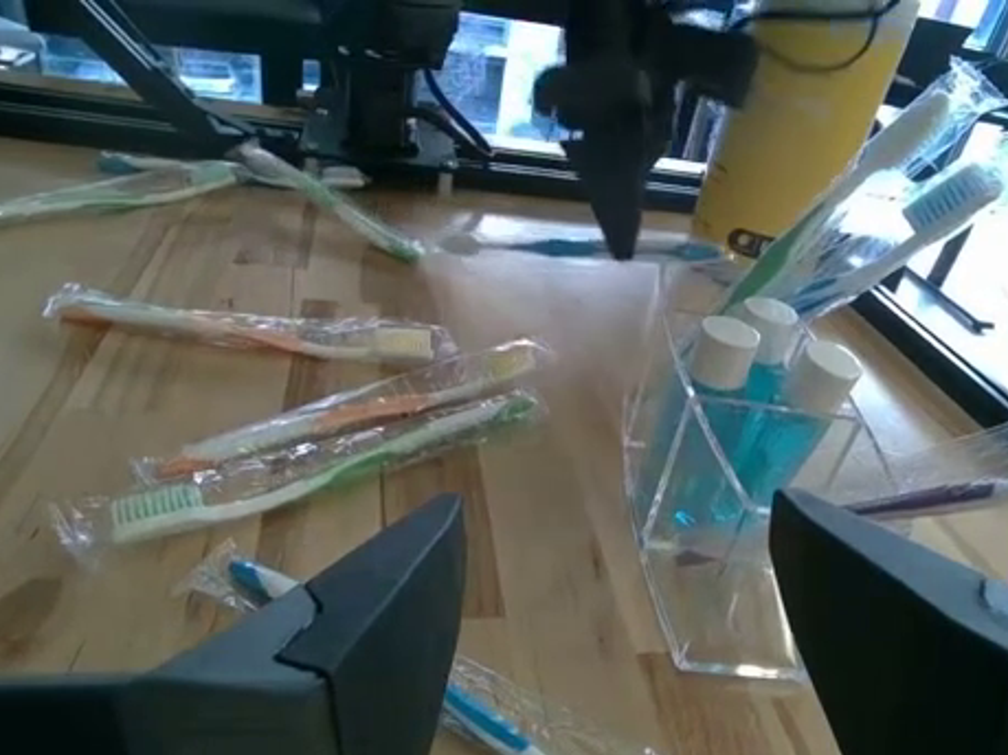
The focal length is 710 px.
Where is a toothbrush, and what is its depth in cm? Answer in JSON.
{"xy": [165, 512], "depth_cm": 25.0}
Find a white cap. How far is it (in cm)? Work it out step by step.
Position in the image: (728, 343)
Edges: (697, 346), (752, 362)
Apparent size = √((752 − 697)² + (362 − 346)²) = 57 px
Physical size ≈ 1.8 cm
Distance from the camera = focal length × physical size ÷ apparent size = 710 × 1.8 ÷ 57 = 22.4 cm
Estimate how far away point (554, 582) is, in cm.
27.2
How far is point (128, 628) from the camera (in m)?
0.222
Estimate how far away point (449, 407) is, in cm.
34.7
